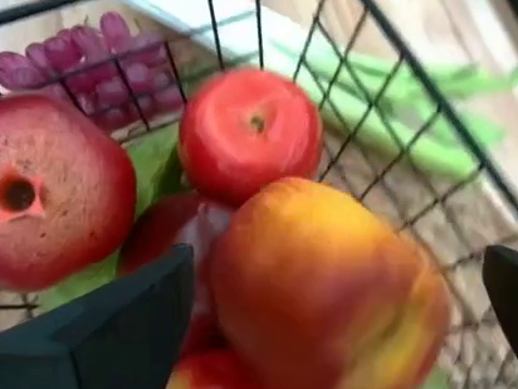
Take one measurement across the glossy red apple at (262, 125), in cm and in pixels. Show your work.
Real span ≈ 7.9 cm
Edge pixels: (179, 158), (314, 106)
Span in pixels = √((314 − 179)² + (158 − 106)²) = 145 px
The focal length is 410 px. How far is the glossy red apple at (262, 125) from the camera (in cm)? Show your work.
Depth = focal length × real span / span in pixels = 410 × 7.9 / 145 = 22.3 cm
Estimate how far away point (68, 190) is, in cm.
15.2
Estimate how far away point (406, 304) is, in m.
0.13
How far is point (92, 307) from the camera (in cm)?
6.9
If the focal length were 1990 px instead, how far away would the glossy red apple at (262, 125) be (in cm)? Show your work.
Depth = focal length × real span / span in pixels = 1990 × 7.9 / 145 = 108.4 cm
